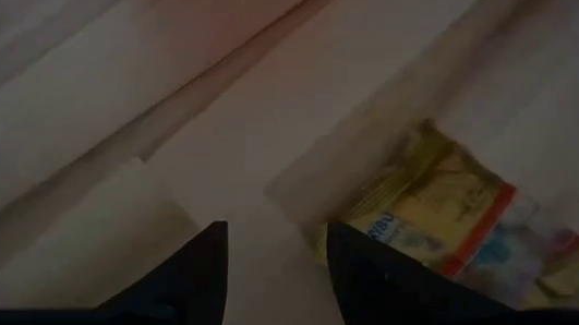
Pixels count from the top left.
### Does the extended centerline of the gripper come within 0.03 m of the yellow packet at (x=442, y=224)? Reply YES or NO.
NO

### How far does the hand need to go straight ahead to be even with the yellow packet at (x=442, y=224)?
0.022 m

